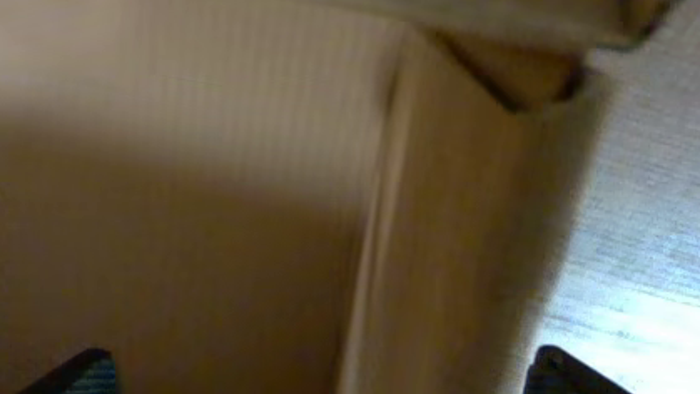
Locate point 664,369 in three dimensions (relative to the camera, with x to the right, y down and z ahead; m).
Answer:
(0.091, 0.050, 0.162)

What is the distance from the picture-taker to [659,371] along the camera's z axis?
16.3 centimetres

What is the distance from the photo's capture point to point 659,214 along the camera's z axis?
0.139 m

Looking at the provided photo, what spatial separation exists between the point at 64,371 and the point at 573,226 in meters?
0.120

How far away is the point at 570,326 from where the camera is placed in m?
0.158

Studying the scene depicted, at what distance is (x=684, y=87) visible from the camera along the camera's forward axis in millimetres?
123

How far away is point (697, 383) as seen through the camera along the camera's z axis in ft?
0.536

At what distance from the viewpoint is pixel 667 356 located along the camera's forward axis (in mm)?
160

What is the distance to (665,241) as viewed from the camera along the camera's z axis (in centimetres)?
14.2

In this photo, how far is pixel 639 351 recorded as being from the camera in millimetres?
160

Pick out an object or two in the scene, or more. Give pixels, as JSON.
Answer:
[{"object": "box", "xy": [129, 162]}]

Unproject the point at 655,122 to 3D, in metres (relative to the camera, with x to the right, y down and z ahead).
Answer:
(0.071, -0.018, 0.128)
